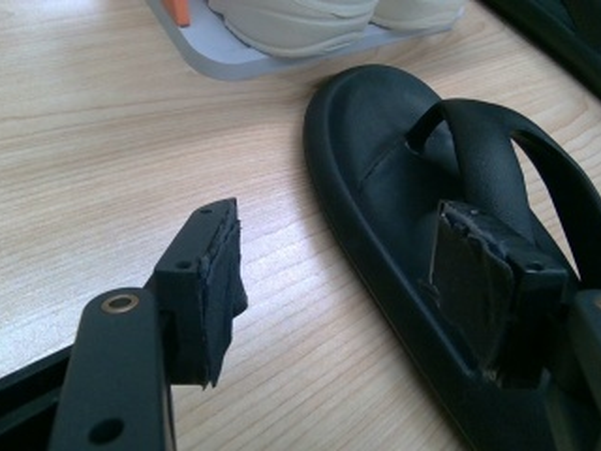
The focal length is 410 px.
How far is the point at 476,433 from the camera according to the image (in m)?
0.162

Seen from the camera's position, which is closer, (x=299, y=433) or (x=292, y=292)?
(x=299, y=433)

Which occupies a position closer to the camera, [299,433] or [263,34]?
[299,433]

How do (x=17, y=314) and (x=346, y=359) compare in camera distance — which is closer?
(x=17, y=314)

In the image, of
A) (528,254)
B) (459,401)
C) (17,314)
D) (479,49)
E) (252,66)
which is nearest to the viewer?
(528,254)

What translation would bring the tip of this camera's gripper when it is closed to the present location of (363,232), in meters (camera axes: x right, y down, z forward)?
(0.019, 0.001, 0.069)

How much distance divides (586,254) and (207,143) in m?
0.195

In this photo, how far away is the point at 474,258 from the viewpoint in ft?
0.284

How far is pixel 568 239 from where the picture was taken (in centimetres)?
20.6

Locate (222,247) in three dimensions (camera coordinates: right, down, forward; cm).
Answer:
(-1.7, 0.5, 8.8)

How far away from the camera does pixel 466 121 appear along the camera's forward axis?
7.32 inches

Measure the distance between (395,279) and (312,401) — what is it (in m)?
0.060

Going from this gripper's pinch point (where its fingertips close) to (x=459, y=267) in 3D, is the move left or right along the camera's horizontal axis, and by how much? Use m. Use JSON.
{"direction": "right", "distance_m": 0.027}

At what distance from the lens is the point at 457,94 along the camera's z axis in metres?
0.290

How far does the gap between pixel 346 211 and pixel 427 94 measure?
0.107 m

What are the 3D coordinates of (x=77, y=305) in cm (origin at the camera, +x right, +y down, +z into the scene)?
(-8.2, 2.9, 14.8)

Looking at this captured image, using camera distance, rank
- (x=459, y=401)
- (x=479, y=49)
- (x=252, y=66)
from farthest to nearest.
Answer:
(x=479, y=49), (x=252, y=66), (x=459, y=401)

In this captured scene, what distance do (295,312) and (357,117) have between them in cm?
10.8

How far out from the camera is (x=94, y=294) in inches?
5.96

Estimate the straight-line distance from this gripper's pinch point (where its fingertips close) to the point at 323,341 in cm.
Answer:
7.8

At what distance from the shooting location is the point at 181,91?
0.685ft

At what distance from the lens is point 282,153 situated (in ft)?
0.698

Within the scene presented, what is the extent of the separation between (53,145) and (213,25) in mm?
109

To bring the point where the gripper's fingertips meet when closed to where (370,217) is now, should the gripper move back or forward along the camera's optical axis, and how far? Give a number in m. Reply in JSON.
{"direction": "forward", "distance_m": 0.075}

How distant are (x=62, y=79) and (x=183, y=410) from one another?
0.157 meters

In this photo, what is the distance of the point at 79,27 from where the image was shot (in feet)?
0.673

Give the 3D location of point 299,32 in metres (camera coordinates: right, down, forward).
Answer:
(-0.001, -0.099, 0.209)
